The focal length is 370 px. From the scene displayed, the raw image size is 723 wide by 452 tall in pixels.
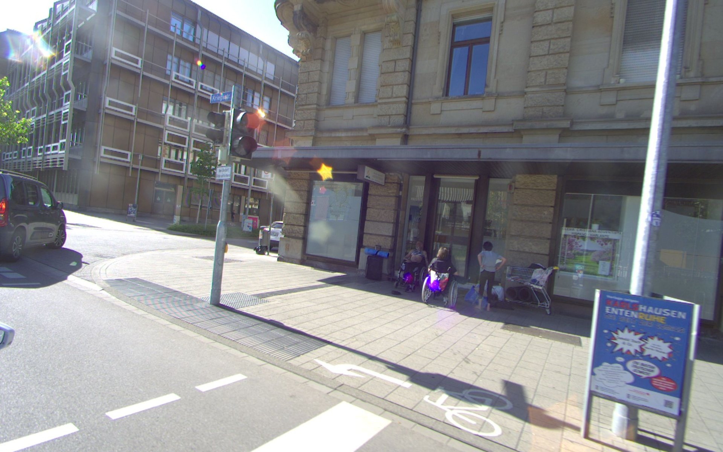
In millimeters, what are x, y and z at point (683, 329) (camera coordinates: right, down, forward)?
(2521, 703, 2923)

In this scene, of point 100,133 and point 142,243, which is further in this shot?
point 100,133

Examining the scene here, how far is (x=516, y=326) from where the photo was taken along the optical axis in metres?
6.98

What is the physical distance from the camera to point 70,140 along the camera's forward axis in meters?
31.1

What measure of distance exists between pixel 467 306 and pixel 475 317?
1104 mm

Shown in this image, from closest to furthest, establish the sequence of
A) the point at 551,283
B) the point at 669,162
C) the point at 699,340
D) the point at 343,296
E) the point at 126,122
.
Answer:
the point at 699,340
the point at 669,162
the point at 343,296
the point at 551,283
the point at 126,122

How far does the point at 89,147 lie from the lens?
3181cm

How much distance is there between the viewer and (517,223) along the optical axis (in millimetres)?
9188

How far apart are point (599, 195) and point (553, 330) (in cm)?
346

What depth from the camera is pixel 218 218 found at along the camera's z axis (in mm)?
41490

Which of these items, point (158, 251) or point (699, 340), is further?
point (158, 251)

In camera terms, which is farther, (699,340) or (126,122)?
(126,122)

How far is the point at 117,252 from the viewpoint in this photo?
1152 centimetres

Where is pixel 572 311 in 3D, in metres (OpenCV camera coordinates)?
(4.88, 1.70, 8.68)

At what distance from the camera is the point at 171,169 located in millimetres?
36967

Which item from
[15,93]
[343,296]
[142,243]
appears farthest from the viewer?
[15,93]

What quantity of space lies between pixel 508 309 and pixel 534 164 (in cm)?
310

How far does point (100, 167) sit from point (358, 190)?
94.0 ft

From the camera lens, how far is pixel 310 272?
10.8 meters

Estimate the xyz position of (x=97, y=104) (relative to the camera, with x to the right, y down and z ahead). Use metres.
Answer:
(-22.72, -10.87, 31.77)

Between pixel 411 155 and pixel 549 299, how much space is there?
184 inches

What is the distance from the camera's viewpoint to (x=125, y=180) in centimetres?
3396

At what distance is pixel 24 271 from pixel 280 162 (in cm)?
651
